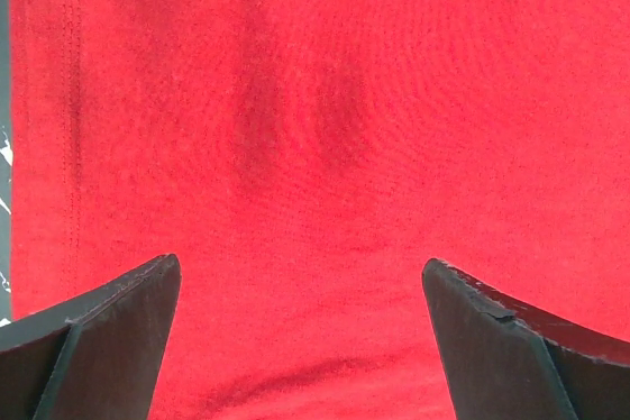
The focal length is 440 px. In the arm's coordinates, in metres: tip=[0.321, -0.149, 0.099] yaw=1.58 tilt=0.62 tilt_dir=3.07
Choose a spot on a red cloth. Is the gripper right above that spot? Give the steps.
Red cloth: at (309, 120)
Where the gripper would land: (294, 211)
Gap right in the picture ~ 0.007 m
Gap up in the picture ~ 0.048 m
Picture right, in the arm's axes = (cos(yaw), sin(yaw)) = (cos(1.58), sin(1.58)) = (-0.009, 1.000)
Picture up, in the arm's axes = (-sin(yaw), cos(yaw)) = (-1.000, -0.009)
Move = gap right * picture right + gap up * picture up = 0.007 * (-0.009, 1.000) + 0.048 * (-1.000, -0.009) = (-0.048, 0.007) m
New position = tip + move = (0.321, -0.149) + (-0.048, 0.007) = (0.273, -0.142) m
Length of the move = sqrt((-0.048)**2 + 0.007**2) = 0.049 m
Lined up (within 0.02 m)? 0.049 >= 0.02, so no
